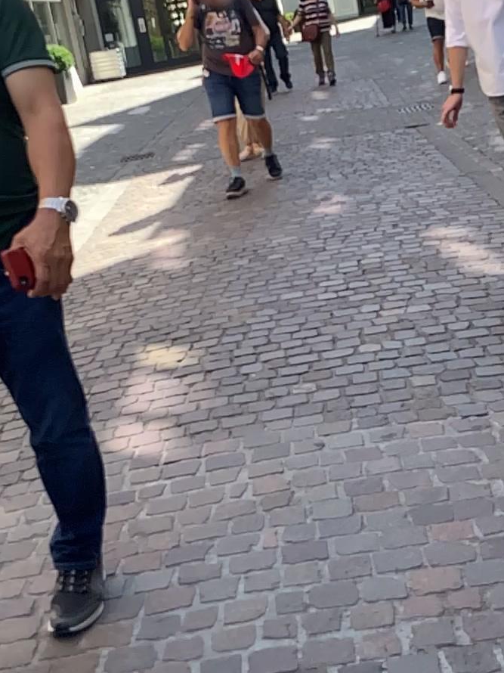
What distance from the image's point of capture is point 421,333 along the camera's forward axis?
444cm

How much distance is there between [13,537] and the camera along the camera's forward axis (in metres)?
3.15

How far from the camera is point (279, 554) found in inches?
114

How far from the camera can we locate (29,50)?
95.4 inches

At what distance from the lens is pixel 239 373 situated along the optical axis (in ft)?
14.2

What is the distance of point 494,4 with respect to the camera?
4.56 m

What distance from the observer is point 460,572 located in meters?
2.67
